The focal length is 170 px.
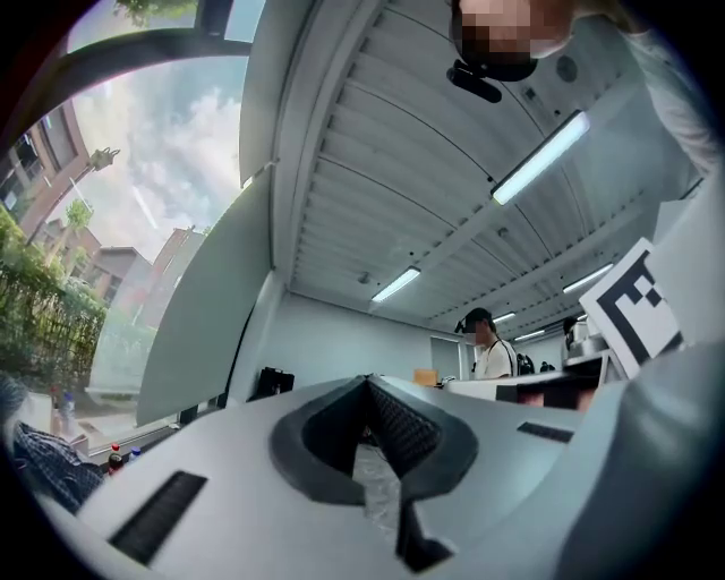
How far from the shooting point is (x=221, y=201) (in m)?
0.78

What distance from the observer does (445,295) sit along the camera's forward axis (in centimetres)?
346.5

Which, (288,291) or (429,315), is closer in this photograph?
(288,291)

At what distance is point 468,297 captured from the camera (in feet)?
11.26

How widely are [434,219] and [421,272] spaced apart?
892 mm

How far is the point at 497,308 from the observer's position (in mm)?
3692

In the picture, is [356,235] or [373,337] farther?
[373,337]

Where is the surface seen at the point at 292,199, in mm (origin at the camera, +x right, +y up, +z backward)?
(-754, 994, -1651)

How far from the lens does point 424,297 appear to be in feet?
11.93

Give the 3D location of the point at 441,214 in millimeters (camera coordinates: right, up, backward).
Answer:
(948, 928, -1856)

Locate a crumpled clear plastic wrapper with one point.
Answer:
[376, 485]

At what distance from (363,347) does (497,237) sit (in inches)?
131.88

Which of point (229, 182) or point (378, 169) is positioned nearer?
point (229, 182)

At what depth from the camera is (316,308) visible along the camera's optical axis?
3.76m

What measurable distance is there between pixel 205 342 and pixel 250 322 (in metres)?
1.22

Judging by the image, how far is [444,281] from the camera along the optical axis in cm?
304.2

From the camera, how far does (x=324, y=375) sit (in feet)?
10.62

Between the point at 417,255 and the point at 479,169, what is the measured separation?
4.725 feet
